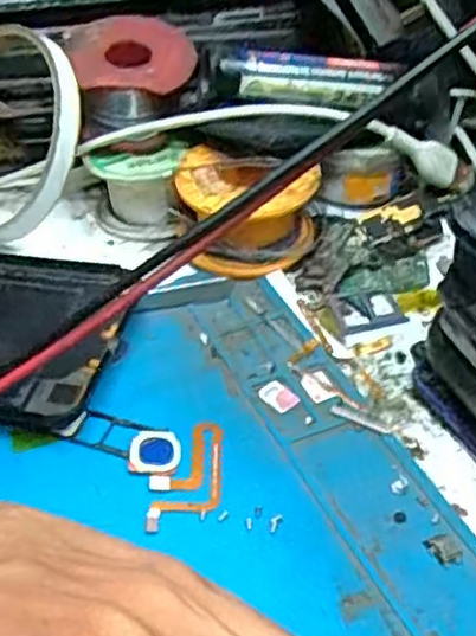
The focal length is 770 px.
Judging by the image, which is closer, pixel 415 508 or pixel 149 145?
pixel 415 508

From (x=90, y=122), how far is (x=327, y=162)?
0.10 meters

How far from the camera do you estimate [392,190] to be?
0.34m

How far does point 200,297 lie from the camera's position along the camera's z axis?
30.0cm

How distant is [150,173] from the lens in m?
0.33

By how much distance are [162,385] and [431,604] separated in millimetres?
114

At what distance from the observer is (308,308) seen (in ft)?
0.98

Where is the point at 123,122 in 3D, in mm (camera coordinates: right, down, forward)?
(-47, -77, 329)

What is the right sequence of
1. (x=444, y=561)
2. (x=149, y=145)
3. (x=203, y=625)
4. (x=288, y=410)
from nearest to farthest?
(x=203, y=625), (x=444, y=561), (x=288, y=410), (x=149, y=145)

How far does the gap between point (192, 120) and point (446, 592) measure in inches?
7.85

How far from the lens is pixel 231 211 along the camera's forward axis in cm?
21.2

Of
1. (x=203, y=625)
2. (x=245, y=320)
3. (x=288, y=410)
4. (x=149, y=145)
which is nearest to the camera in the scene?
(x=203, y=625)

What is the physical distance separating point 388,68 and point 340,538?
19.5 cm

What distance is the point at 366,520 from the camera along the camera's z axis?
222 mm

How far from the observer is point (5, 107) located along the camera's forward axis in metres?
0.35

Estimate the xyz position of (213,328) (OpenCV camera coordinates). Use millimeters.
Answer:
(-9, 5, 291)

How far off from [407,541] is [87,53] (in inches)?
8.96

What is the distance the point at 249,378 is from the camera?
269mm

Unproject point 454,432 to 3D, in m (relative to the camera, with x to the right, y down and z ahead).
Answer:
(0.067, 0.037, 0.250)

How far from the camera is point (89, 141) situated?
33.0 cm

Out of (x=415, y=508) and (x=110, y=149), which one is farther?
(x=110, y=149)

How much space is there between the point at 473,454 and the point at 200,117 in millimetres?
163

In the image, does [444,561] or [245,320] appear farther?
[245,320]
